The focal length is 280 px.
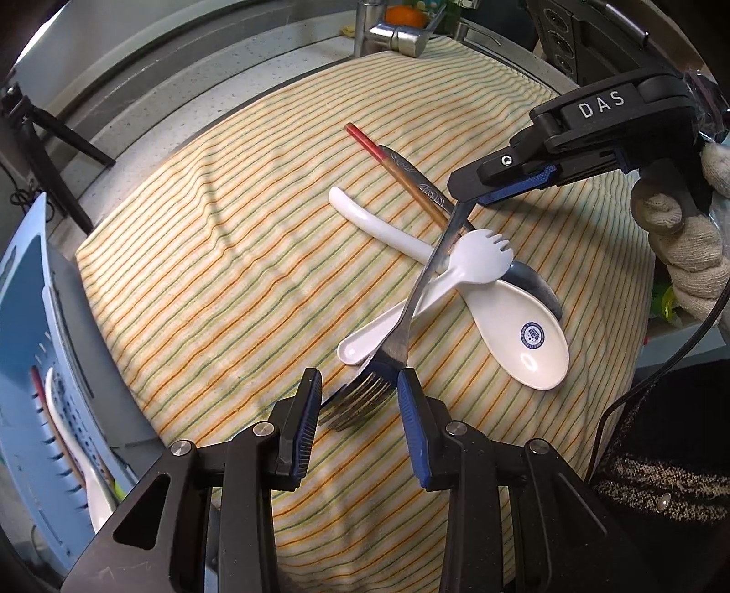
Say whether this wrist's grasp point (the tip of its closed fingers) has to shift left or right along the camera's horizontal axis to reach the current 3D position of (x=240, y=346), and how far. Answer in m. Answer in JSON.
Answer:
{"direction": "left", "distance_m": 0.062}

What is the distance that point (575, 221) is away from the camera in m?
0.169

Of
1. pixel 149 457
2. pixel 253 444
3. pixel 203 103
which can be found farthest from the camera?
pixel 203 103

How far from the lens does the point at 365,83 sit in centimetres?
20.5

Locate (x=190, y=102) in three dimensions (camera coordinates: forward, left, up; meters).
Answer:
(0.248, 0.224, 0.265)

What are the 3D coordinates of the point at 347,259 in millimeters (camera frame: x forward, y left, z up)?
(153, 7, 24)

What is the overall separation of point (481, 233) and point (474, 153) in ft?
0.295

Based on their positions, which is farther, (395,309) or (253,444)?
(395,309)

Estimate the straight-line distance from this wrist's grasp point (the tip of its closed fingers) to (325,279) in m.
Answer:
0.054

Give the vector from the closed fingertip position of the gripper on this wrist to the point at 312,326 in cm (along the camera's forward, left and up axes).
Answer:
(1.1, 2.4, 2.3)

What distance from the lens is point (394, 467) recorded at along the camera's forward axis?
0.393 feet

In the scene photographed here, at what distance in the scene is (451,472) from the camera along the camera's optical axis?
63 mm

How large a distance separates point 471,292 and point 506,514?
0.442ft

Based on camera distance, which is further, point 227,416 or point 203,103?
point 203,103

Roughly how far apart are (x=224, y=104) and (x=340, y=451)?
36.9 centimetres

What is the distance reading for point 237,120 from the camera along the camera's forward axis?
0.597 ft

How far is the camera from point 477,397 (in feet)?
0.435

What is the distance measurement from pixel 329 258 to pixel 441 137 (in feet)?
0.448

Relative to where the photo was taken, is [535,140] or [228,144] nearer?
[535,140]

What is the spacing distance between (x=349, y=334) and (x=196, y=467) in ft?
0.318

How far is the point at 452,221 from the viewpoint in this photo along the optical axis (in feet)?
0.491

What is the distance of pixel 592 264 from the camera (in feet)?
0.519

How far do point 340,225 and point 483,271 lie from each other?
0.278ft

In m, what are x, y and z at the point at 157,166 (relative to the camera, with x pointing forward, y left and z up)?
(0.211, 0.212, 0.143)

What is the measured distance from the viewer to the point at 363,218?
14.7 centimetres

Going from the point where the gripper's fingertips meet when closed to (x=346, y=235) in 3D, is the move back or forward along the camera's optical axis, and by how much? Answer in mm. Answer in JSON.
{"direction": "forward", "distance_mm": 27}

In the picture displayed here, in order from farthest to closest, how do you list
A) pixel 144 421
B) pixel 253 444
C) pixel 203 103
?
1. pixel 203 103
2. pixel 144 421
3. pixel 253 444
